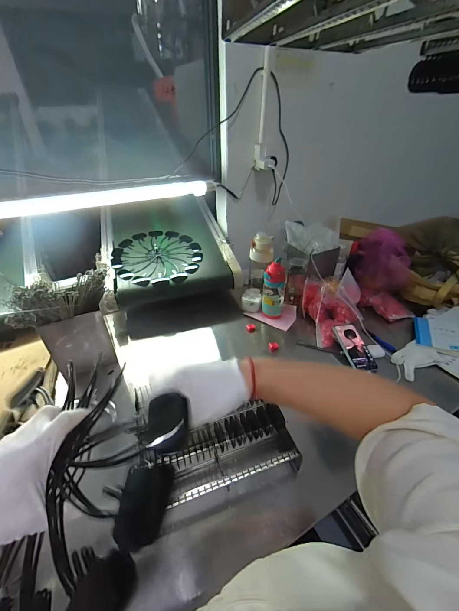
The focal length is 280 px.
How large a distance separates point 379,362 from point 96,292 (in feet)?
2.73

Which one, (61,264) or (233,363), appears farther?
(61,264)

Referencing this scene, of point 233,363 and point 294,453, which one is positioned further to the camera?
point 294,453

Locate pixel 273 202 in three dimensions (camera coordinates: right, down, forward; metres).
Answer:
(0.187, -0.439, 1.185)

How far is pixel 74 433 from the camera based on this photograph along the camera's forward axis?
30.8 cm

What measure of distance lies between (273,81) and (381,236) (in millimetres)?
659

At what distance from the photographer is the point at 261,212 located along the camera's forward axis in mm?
1217

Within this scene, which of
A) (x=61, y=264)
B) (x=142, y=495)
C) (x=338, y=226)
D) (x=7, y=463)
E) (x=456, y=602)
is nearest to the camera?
(x=456, y=602)

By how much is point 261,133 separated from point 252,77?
16.3cm

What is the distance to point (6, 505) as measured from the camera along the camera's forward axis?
0.824 ft

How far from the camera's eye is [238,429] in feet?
1.93

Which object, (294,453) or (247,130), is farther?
(247,130)

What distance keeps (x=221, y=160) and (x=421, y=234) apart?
82.4 cm

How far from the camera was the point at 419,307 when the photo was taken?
1021 mm

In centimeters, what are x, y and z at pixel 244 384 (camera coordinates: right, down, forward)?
(1.7, 8.8, 31.1)

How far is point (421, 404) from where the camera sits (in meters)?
0.31

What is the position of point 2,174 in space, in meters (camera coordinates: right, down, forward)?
(-1.129, -0.650, 1.388)

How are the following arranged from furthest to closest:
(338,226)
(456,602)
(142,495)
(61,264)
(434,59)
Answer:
1. (61,264)
2. (338,226)
3. (434,59)
4. (142,495)
5. (456,602)

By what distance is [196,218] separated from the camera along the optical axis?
1211mm

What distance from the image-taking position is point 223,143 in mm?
1007

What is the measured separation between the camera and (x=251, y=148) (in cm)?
103.1

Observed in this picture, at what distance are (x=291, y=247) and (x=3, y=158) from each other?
5.757ft

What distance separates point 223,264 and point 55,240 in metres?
0.86
